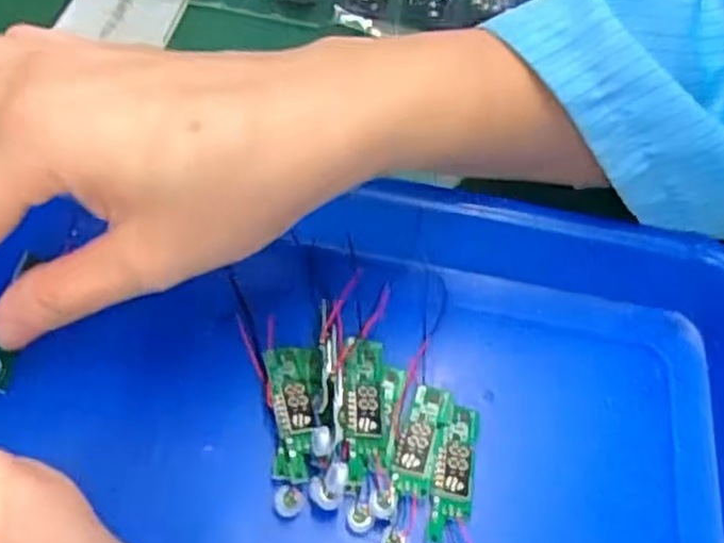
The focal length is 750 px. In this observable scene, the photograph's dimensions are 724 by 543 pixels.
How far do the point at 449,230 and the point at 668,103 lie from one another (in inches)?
3.48

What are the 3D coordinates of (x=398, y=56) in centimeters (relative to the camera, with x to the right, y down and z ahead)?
(1.1, -6.5, 22.1)

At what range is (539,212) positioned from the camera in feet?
0.87

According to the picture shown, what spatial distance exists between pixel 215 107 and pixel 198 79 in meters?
0.01

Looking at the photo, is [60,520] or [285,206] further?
[285,206]

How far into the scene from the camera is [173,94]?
19.6cm

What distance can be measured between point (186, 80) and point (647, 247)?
0.17m

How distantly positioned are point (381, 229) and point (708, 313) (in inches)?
4.79

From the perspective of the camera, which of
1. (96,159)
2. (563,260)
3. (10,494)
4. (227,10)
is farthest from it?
(227,10)

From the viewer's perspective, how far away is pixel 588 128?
0.754 feet

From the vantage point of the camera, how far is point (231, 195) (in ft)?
0.65

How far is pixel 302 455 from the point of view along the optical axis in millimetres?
233

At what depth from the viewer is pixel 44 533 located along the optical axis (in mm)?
146

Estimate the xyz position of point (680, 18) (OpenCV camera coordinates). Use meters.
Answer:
(0.108, -0.085, 0.236)

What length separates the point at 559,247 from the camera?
0.880 ft

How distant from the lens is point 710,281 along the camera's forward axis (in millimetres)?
258

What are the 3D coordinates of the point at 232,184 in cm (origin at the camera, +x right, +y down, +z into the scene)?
(-3.3, -2.3, 19.7)

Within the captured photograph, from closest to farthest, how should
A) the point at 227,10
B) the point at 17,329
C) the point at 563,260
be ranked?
the point at 17,329, the point at 563,260, the point at 227,10

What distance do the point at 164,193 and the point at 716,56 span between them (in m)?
0.19

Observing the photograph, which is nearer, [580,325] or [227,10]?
[580,325]

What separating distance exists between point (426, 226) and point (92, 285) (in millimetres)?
113

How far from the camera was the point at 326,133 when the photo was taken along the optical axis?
203 mm
